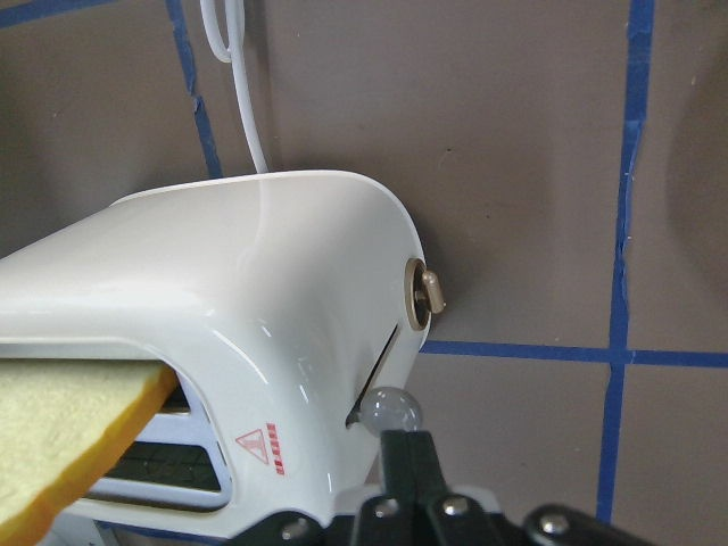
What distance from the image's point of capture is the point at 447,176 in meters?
0.30

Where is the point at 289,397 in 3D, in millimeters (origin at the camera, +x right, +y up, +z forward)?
(-27, -43, 185)

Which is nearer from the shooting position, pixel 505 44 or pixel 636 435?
pixel 505 44

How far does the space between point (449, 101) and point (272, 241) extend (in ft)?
0.43

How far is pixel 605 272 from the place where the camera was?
0.29 meters

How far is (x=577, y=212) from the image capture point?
28.6cm

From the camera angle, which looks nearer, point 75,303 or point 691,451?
point 75,303

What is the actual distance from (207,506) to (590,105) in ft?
0.86

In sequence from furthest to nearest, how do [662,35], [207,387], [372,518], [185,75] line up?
1. [185,75]
2. [662,35]
3. [207,387]
4. [372,518]

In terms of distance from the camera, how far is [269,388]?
18.3 cm

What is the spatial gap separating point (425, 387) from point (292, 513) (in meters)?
0.26

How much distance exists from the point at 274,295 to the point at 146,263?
0.06 m

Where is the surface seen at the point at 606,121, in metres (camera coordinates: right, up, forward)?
(0.121, 0.077, 0.264)

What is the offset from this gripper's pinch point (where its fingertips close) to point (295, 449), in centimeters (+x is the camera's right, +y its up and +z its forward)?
(-3.8, -0.5, 3.0)

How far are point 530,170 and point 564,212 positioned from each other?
0.03 metres

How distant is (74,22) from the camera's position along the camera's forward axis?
32.6cm

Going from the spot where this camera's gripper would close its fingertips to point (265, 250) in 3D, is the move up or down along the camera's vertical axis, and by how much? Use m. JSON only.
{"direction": "up", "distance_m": 0.067}

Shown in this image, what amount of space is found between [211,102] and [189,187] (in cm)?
5.3

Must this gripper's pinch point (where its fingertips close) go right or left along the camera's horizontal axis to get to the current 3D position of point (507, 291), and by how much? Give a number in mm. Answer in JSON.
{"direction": "right", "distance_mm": 73}

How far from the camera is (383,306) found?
0.810 ft

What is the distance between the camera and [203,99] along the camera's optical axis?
1.057 ft

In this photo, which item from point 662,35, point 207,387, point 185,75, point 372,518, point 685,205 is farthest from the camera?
point 185,75

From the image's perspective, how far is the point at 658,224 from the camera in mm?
277

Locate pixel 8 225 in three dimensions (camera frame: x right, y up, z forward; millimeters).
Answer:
(-282, 39, 416)

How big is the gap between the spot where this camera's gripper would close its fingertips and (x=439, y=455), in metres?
0.24

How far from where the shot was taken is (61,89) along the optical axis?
0.35 meters

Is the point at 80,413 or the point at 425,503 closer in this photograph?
the point at 425,503
